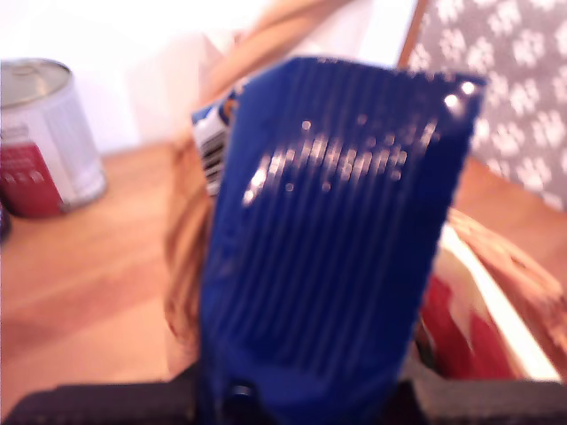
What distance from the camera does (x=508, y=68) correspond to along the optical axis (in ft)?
1.43

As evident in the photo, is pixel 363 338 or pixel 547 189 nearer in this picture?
pixel 363 338

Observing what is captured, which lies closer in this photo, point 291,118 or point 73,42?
point 291,118

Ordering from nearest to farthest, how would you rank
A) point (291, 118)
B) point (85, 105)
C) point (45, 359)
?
1. point (291, 118)
2. point (45, 359)
3. point (85, 105)

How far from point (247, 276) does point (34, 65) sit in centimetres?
42.1

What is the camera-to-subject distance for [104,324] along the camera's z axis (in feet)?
0.99

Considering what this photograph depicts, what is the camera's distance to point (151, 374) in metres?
0.27

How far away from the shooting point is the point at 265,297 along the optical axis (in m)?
0.06

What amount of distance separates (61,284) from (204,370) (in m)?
0.31

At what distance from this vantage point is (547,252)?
367mm

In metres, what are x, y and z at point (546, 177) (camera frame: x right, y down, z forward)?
(0.269, -0.042, 0.422)

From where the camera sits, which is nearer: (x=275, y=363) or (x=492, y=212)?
(x=275, y=363)

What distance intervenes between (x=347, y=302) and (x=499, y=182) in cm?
45.3

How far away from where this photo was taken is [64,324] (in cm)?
30.0

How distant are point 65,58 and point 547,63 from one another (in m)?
0.48

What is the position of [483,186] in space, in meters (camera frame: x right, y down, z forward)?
(0.214, -0.034, 0.444)

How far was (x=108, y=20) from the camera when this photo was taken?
40.4cm

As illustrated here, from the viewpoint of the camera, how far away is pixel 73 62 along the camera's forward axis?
41.1cm

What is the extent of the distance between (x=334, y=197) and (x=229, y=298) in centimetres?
2.4

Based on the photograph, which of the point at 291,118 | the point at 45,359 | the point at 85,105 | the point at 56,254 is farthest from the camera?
the point at 85,105

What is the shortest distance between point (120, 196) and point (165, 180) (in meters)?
0.05

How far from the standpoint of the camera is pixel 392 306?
0.200 feet

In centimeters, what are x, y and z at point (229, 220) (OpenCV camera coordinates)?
(-1.0, 0.1, 6.5)
